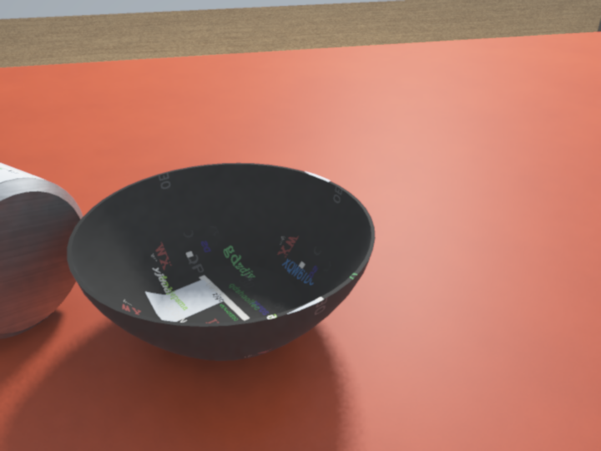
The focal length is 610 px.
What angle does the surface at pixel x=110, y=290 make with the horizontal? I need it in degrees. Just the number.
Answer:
54
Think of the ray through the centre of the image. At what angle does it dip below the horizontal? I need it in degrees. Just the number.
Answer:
31
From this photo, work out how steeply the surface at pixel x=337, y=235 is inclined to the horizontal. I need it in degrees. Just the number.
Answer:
57
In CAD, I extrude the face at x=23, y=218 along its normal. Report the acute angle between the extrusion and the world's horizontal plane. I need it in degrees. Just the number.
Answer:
0
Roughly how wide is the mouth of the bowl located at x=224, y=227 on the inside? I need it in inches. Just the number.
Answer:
4.5
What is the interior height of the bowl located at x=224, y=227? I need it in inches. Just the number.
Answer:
1.6
